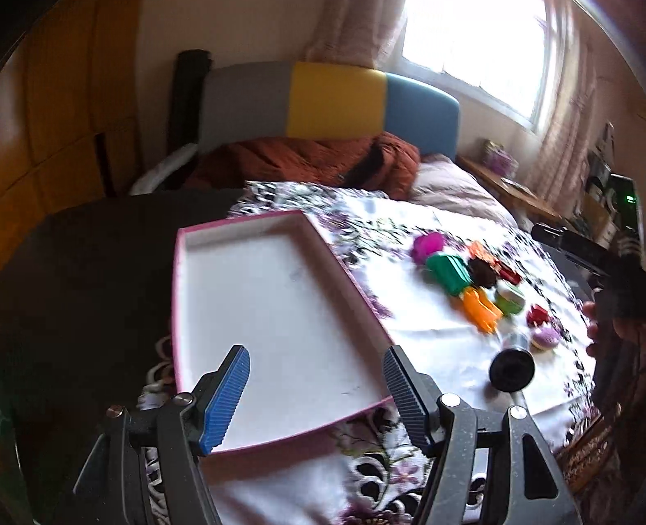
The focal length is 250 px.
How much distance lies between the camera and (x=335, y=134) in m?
0.912

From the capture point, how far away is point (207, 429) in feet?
0.194

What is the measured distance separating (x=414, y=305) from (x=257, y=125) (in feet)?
2.992

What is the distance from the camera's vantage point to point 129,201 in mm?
458

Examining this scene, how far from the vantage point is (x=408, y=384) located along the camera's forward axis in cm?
8.1

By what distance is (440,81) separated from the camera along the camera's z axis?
1.026m

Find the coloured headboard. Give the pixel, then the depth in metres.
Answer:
(333, 104), 0.862 metres

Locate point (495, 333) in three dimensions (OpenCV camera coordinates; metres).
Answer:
(0.243, 0.095, 0.284)

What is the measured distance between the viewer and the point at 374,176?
711 mm

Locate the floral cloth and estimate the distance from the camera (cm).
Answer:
[424, 335], 26.9 cm

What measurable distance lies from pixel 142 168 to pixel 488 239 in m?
1.636

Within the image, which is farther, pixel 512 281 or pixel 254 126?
pixel 254 126

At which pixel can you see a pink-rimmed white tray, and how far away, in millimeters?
(277,240), 369 millimeters

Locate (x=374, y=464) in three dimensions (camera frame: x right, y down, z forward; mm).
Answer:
(45, 166, 157)

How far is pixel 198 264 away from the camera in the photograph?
0.312 m

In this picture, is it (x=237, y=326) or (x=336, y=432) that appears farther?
(x=237, y=326)

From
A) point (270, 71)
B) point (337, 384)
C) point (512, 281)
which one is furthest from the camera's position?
point (270, 71)

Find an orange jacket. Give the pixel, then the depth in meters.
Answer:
[321,158], 0.778 meters

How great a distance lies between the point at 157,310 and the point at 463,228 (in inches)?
23.59

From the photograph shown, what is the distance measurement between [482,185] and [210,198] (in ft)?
3.873

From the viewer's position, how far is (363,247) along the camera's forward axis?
14.95 inches
